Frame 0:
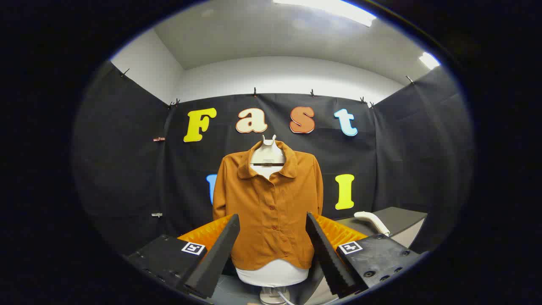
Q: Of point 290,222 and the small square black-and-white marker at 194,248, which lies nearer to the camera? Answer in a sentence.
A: It's the small square black-and-white marker at 194,248.
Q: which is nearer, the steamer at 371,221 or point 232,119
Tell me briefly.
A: Closer: the steamer at 371,221
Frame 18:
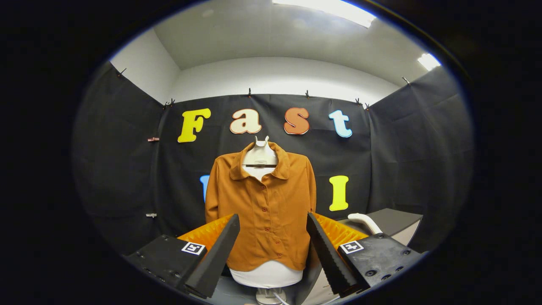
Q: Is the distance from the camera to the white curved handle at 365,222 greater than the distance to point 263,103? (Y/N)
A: N
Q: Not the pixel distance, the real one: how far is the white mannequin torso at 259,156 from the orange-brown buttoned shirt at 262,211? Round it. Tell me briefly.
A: Somewhere around 9 inches.
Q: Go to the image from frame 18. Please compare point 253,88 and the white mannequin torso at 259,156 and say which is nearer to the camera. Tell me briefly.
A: Closer: the white mannequin torso at 259,156
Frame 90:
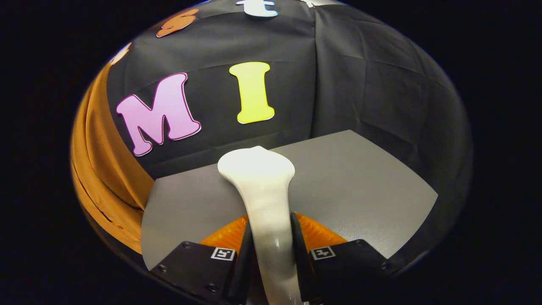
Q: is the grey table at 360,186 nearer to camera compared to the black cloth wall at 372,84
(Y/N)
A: Y
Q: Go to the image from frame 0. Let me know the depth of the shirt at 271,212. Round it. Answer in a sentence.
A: Its depth is about 18 inches.
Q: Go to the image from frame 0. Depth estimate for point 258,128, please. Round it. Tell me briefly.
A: Approximately 39 inches.
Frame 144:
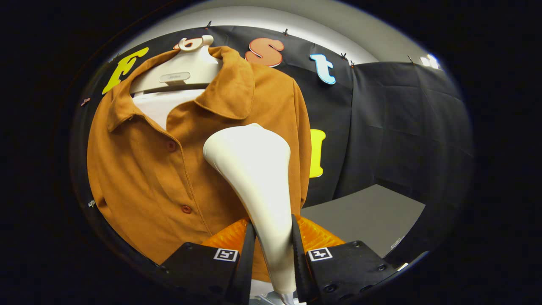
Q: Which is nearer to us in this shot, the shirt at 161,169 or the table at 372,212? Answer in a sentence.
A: The shirt is in front.
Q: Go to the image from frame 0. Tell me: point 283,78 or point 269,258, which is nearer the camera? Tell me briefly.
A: point 269,258
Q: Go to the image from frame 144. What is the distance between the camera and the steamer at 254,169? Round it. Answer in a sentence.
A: I'd estimate 5 inches.
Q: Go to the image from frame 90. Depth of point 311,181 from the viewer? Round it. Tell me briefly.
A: 8 inches.
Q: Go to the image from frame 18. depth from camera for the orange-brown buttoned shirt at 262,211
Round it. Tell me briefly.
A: Approximately 18 inches.
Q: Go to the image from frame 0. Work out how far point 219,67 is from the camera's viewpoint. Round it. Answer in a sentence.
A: The camera is 52 inches from point 219,67.
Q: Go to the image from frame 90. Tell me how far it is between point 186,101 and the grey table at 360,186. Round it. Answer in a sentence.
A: That's roughly 24 inches.
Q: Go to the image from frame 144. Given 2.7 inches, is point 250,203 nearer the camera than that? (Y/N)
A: N
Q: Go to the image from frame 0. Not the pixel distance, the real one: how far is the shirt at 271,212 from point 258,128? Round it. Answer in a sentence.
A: I'd say 28 inches.
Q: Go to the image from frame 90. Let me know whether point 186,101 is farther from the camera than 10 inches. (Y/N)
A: Y
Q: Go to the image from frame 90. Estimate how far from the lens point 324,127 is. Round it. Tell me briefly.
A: Estimated at 30 inches.
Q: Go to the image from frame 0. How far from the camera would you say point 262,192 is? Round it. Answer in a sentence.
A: The camera is 19 inches from point 262,192.
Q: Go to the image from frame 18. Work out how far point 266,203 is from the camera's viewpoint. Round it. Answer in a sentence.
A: I'd estimate 18 inches.
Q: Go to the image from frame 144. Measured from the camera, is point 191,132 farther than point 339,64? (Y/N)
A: N
